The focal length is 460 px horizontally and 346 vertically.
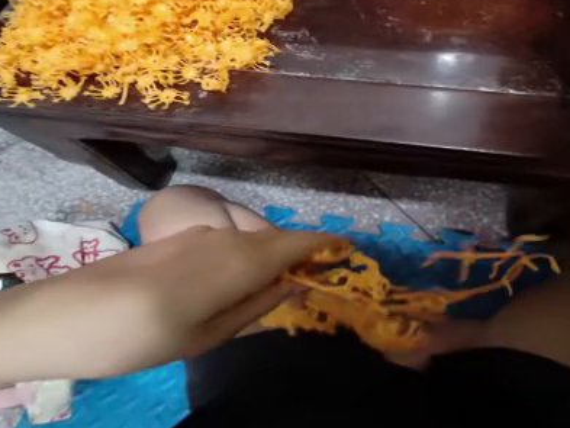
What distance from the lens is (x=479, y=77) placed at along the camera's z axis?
0.344m

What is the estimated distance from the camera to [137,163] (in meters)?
0.637

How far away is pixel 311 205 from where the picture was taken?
0.677 meters

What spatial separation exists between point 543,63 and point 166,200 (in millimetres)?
458

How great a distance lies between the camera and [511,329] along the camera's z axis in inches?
19.97

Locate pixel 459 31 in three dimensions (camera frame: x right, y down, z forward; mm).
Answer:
(156, -214, 363)

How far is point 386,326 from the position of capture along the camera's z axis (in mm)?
253

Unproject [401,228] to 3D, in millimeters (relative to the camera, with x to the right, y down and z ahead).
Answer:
(162, 24, 644)

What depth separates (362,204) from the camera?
2.197 ft

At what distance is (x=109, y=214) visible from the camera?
731mm

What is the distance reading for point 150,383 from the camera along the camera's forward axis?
626 mm

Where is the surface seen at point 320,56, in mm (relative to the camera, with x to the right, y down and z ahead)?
(31, -181, 374)

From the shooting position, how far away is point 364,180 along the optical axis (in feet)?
2.238
